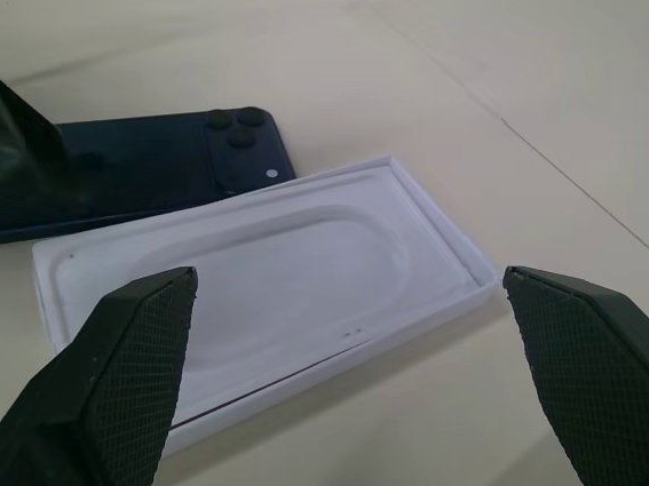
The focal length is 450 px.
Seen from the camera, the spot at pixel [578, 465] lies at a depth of 7cm.
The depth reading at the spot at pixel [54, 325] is 16cm.
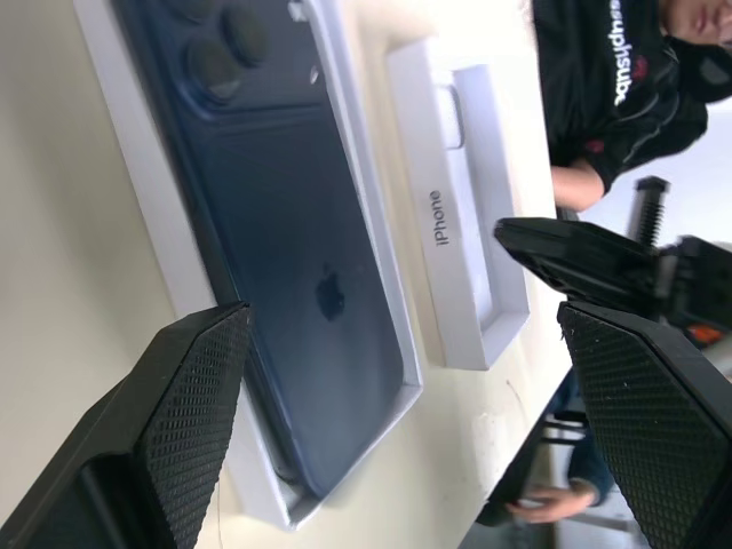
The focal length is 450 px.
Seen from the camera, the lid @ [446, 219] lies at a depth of 25cm.
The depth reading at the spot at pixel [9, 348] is 10cm.
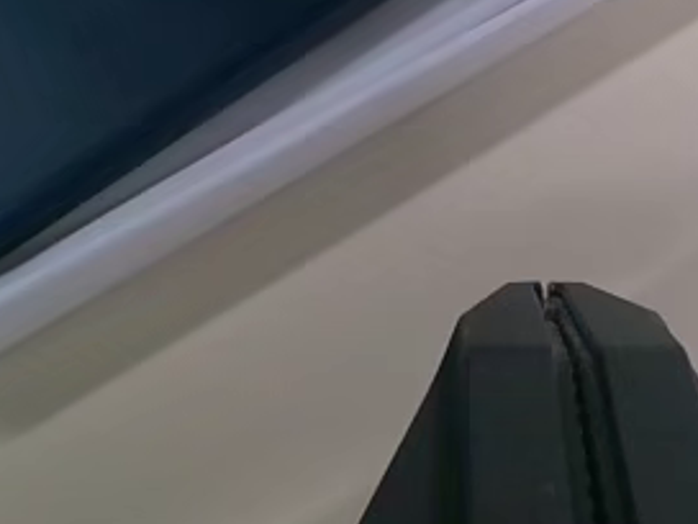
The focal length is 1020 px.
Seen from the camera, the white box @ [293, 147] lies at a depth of 16cm.
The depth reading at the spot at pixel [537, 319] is 8cm.
